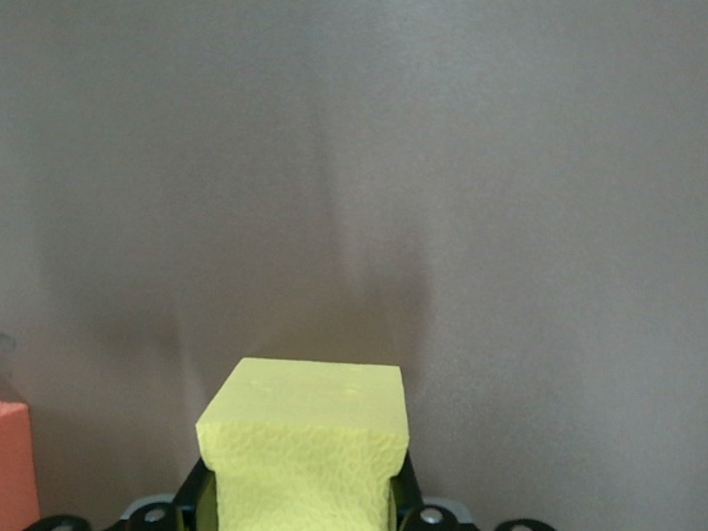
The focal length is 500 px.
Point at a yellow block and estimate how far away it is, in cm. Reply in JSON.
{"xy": [302, 439], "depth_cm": 13.2}
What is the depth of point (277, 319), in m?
0.19
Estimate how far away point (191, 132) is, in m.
0.18
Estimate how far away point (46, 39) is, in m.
0.18
